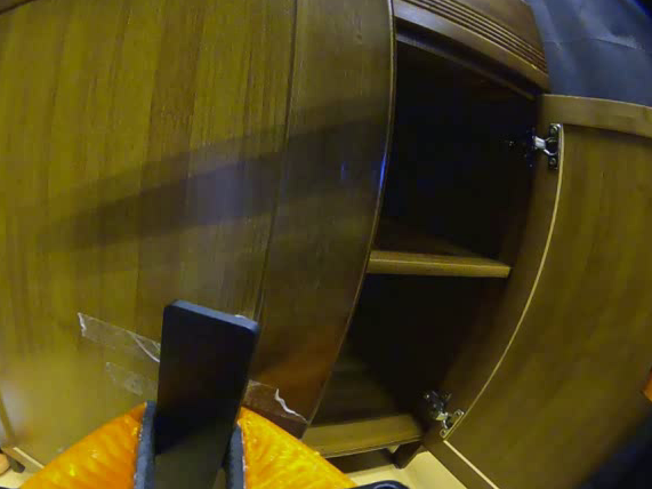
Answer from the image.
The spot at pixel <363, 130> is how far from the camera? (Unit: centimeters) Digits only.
11.4
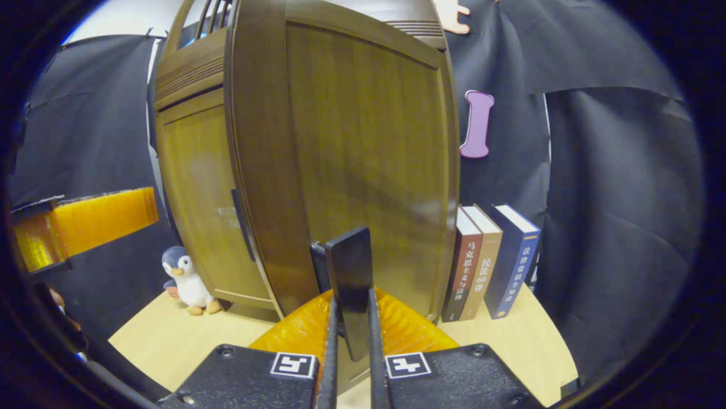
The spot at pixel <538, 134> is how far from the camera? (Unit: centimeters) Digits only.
80.4
